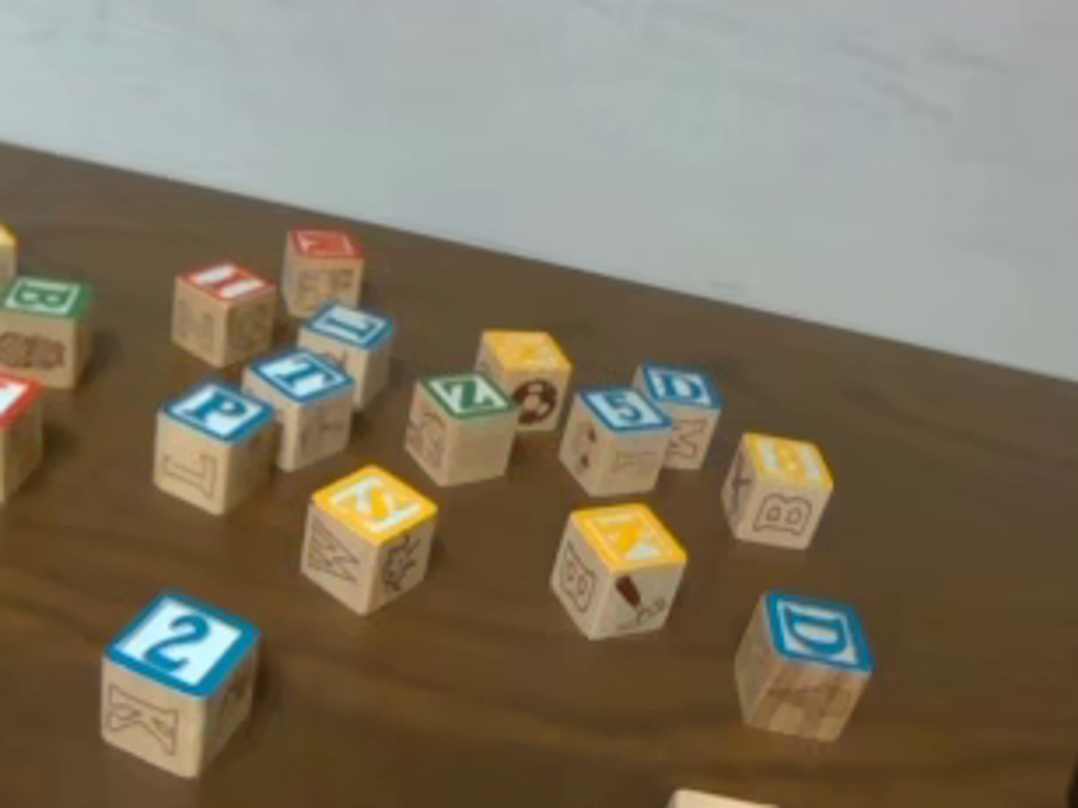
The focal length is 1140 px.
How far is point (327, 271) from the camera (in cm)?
49.7
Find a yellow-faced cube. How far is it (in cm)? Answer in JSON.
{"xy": [617, 578], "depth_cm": 35.8}
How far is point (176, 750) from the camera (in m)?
0.289
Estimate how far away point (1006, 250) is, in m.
0.595
